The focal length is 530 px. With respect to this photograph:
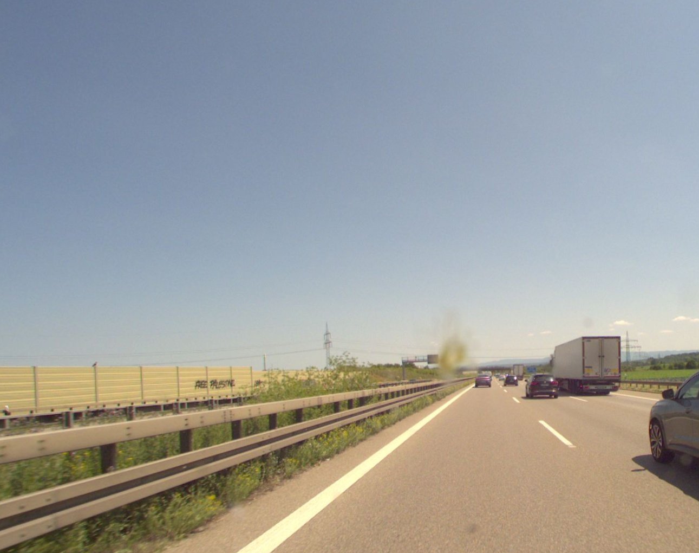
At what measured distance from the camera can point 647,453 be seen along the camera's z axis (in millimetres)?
8411

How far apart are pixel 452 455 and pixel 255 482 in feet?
13.5

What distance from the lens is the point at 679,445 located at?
6578mm

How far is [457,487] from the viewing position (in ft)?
21.7

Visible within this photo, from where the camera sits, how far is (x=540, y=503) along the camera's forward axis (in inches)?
217

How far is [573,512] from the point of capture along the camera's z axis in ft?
16.3

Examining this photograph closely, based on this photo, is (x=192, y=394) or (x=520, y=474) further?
(x=192, y=394)

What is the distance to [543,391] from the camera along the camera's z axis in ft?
93.1

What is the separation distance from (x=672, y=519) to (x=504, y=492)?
2180 mm

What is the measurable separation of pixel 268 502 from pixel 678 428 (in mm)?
5840

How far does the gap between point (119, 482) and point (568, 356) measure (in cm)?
3822

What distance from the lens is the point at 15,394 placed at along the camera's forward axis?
36474 mm

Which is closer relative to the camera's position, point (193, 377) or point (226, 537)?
point (226, 537)

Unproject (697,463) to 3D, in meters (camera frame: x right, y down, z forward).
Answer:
(4.72, 2.44, 6.05)

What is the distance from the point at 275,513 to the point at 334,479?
1985mm

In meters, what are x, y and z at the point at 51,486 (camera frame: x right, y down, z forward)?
(-2.64, 1.93, 5.35)

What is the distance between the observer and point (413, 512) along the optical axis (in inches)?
218

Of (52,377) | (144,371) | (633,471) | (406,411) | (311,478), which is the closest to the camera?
(633,471)

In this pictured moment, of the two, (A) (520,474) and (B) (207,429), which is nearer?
(A) (520,474)

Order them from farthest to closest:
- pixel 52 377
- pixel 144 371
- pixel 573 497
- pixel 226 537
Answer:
pixel 144 371 → pixel 52 377 → pixel 573 497 → pixel 226 537

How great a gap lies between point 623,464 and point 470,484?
9.61 ft

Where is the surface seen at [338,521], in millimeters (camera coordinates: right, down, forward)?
(-120, 2581, 5528)

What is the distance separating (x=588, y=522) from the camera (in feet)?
15.2
